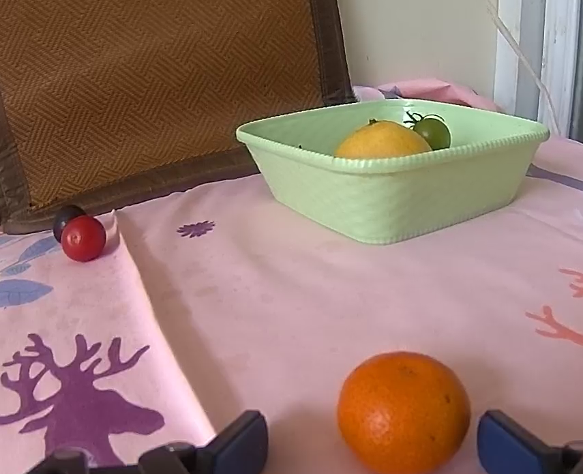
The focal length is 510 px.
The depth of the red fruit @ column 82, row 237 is 297 millimetres.
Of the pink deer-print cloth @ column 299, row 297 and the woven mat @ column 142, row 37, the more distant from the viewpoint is the woven mat.
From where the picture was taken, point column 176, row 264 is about 284 millimetres away.
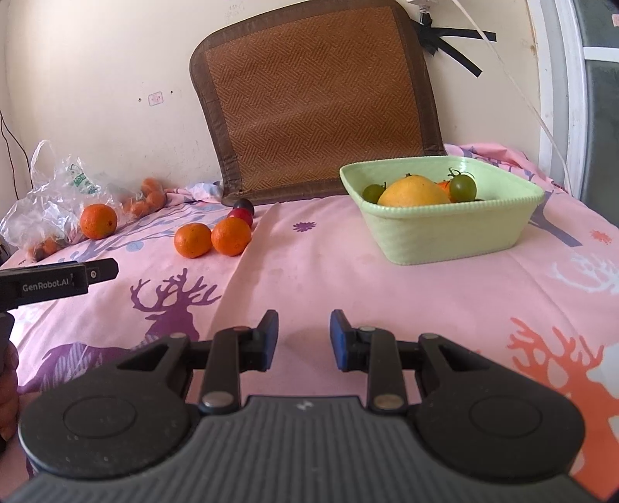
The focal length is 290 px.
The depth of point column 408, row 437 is 44 millimetres.
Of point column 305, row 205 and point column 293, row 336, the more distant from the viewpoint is point column 305, row 205.
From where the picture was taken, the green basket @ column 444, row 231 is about 187 millimetres away.
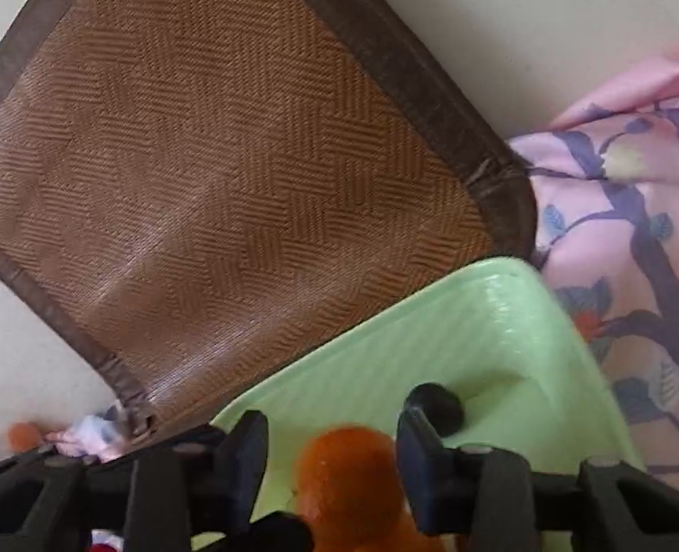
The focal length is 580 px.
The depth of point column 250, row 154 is 360 millimetres.
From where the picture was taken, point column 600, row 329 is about 222 millimetres away.
